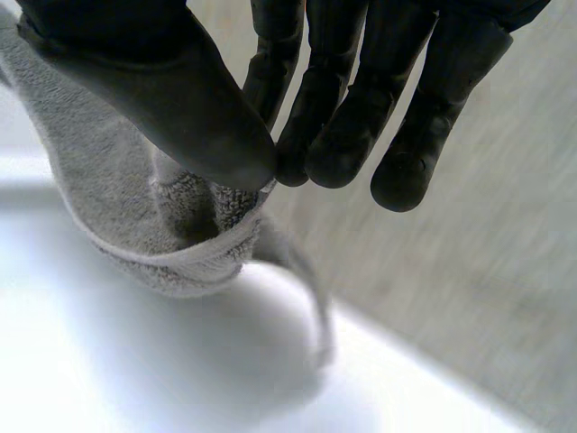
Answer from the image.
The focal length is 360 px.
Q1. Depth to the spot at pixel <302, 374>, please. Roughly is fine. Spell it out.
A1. forty-five centimetres

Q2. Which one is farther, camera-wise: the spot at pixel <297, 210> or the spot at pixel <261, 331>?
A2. the spot at pixel <297, 210>

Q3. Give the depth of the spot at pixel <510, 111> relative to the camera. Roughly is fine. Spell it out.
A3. forty-seven centimetres

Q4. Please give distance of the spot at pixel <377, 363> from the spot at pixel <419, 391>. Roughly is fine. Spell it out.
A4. six centimetres

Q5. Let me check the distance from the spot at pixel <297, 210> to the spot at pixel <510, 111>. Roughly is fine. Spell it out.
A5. thirty-six centimetres

